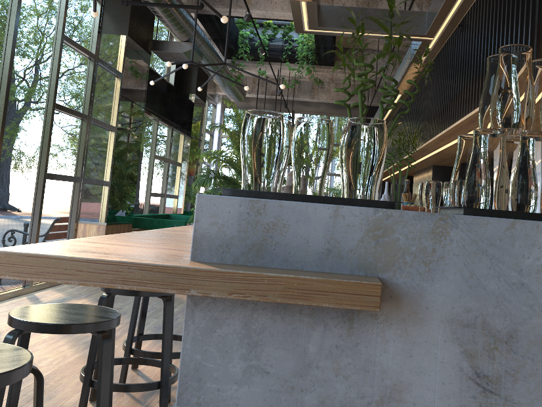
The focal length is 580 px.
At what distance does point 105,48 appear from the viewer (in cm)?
778

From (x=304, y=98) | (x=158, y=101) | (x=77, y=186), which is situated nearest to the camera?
(x=77, y=186)

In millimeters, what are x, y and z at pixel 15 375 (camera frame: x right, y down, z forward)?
(-677, 454, 1647)

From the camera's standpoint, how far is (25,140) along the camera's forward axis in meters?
6.39

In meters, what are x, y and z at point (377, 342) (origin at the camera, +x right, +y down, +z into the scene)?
(0.24, 0.30, 1.30)

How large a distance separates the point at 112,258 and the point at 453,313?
74 cm

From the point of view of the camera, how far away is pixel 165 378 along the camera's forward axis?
10.3 ft

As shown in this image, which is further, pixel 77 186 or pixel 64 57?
pixel 77 186

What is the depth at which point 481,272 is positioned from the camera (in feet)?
4.19

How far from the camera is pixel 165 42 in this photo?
868cm

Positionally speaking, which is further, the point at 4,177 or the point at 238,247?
the point at 4,177

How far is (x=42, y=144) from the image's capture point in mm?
6768

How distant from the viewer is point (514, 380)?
1268 millimetres

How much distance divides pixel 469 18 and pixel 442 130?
4.35ft

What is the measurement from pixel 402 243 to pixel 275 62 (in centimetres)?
1071

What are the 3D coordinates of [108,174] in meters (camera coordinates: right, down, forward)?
(-2.11, -0.38, 7.76)

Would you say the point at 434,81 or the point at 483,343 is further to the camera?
the point at 434,81

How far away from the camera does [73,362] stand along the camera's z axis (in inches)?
167

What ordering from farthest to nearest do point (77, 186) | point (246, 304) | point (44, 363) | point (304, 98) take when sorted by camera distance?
1. point (304, 98)
2. point (77, 186)
3. point (44, 363)
4. point (246, 304)

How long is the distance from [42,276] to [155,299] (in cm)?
580

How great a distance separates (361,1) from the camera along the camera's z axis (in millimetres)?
8177

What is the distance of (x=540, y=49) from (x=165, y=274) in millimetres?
2830

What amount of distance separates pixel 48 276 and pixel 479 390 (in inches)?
37.2
